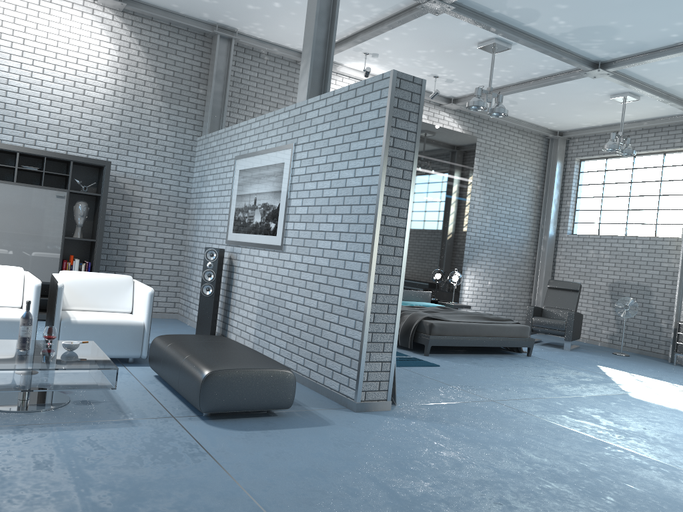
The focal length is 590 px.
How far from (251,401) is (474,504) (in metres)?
1.58

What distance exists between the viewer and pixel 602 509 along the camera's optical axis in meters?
2.96

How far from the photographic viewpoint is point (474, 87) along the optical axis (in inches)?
369

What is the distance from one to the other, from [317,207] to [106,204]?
10.5 ft

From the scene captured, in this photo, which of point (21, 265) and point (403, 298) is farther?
point (403, 298)

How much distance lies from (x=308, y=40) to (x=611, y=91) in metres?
5.45

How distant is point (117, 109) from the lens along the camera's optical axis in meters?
7.55

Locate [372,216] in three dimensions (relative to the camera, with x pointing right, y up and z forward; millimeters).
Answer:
(228, 291, 4339)

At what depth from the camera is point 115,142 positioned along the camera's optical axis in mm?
7565

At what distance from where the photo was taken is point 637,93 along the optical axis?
8828 millimetres

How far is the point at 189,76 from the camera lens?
8.01m

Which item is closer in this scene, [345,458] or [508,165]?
[345,458]

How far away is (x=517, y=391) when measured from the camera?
225 inches

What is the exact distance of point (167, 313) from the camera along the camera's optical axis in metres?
8.03

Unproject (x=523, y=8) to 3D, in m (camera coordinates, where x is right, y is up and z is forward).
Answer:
(1.98, 2.69, 6.42)

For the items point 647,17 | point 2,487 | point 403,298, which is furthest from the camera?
point 403,298

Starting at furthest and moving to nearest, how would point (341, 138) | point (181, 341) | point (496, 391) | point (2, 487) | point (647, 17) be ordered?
1. point (647, 17)
2. point (496, 391)
3. point (341, 138)
4. point (181, 341)
5. point (2, 487)

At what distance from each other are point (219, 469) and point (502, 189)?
30.8 ft

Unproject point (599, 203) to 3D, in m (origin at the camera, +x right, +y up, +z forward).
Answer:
(4.90, 0.99, 11.21)

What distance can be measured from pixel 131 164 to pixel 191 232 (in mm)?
1157

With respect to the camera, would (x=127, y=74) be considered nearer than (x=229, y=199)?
No

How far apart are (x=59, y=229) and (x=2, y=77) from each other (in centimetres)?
191

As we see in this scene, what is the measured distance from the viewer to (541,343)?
1002 cm
